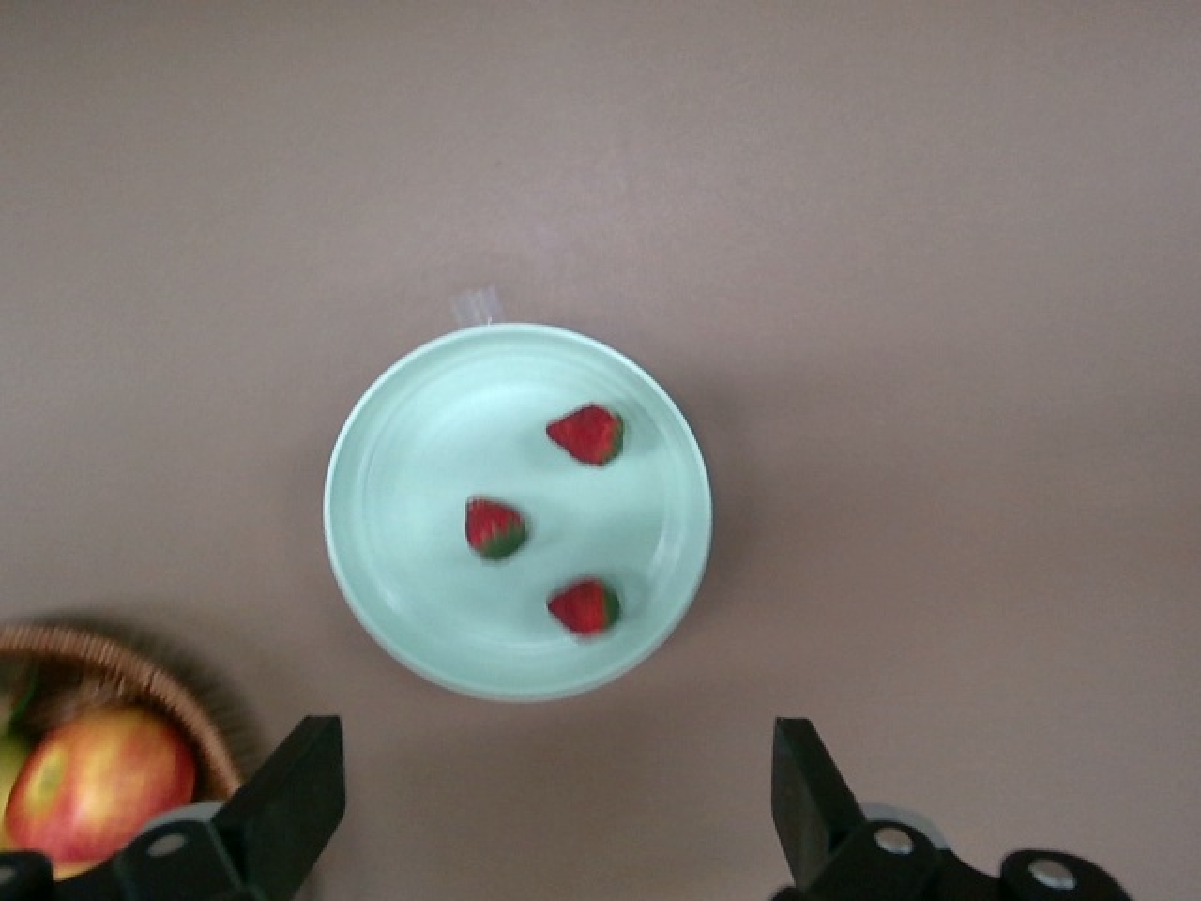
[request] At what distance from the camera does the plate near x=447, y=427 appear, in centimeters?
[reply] Looks like 38.4 cm.
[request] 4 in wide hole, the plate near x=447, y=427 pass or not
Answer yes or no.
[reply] no
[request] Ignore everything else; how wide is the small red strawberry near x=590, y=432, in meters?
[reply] About 0.031 m.
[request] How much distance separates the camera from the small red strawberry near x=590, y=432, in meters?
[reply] I'd estimate 0.363 m.
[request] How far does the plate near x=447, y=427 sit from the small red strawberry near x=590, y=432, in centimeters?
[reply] roughly 7.9 cm
